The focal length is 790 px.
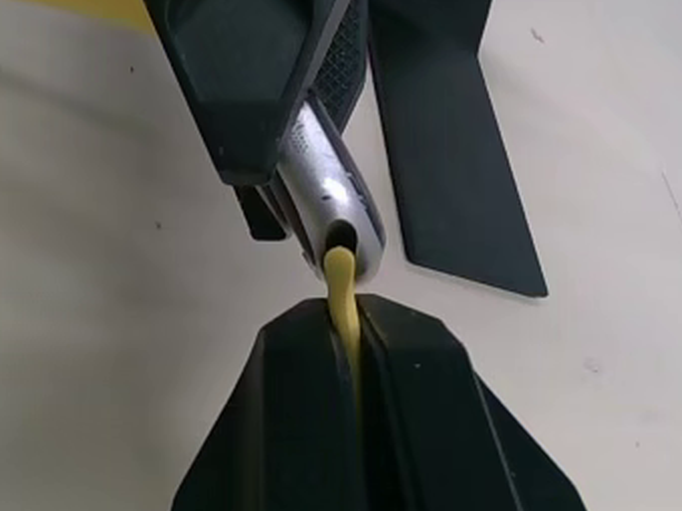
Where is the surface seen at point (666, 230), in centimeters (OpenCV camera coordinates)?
(13.0, -1.0, 33.4)

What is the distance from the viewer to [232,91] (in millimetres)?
83

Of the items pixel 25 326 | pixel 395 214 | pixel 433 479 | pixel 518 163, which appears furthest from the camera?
pixel 518 163

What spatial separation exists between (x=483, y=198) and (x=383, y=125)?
0.128 ft

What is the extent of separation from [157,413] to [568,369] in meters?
0.14

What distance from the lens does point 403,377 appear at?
0.07 m

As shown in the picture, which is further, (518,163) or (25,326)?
(518,163)

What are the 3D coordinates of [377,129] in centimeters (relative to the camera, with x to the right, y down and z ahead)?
(1.0, -3.7, 23.6)

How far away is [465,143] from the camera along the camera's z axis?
0.848ft

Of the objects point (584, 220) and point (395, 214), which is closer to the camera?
point (395, 214)

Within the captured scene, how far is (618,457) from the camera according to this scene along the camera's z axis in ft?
0.78

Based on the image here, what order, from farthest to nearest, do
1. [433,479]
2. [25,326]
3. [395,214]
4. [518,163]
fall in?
[518,163] → [395,214] → [25,326] → [433,479]

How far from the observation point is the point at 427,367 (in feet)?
0.25

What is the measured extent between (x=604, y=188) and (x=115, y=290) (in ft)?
0.72

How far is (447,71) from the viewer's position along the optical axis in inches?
10.67

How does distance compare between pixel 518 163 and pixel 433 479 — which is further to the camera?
pixel 518 163

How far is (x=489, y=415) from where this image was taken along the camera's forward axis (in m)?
0.07

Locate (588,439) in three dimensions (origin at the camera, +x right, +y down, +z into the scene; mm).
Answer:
(69, 52, 232)

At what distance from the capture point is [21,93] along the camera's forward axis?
0.514 feet

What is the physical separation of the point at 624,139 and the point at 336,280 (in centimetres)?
28.9

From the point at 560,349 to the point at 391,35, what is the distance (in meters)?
0.11

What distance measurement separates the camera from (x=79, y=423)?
13.4 cm

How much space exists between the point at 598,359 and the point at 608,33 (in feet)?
0.67
